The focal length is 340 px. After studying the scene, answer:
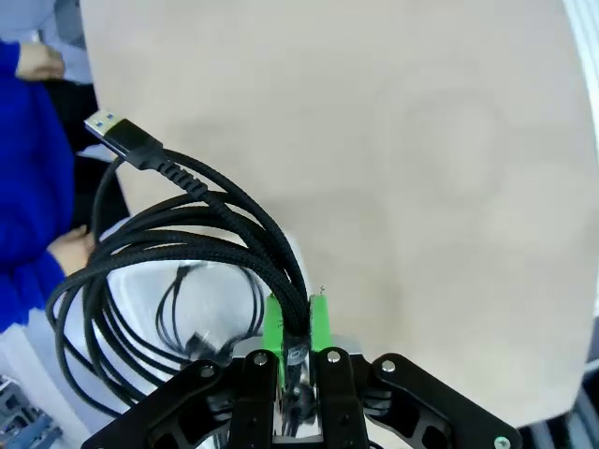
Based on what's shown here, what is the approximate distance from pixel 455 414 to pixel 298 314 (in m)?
0.078

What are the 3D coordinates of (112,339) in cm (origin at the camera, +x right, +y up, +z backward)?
(-10.0, -5.8, -15.7)

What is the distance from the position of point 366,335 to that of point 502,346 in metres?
0.187

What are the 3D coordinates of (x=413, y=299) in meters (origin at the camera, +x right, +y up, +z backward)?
(0.135, -0.082, -0.380)

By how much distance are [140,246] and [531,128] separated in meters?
0.369

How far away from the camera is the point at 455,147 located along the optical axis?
0.317 m

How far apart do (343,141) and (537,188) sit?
225 mm

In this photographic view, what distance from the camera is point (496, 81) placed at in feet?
0.934

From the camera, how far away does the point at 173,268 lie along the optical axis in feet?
1.321

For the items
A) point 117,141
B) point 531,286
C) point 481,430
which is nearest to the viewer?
point 481,430

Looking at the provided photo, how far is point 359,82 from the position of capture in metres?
0.318

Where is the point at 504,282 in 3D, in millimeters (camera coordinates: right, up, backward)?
(243, -62, -349)

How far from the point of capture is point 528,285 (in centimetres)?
34.3

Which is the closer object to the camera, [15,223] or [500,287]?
[500,287]

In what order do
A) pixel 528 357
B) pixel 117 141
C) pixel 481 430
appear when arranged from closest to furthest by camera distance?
pixel 481 430, pixel 117 141, pixel 528 357

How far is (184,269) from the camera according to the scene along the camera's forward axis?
1.352ft

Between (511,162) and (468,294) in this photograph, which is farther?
(468,294)

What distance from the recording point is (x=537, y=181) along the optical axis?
305mm

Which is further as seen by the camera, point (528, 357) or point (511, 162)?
point (528, 357)

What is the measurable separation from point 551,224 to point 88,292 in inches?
16.93

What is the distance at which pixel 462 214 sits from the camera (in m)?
0.337

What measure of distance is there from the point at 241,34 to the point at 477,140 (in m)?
0.276

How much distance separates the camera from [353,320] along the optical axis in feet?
1.329
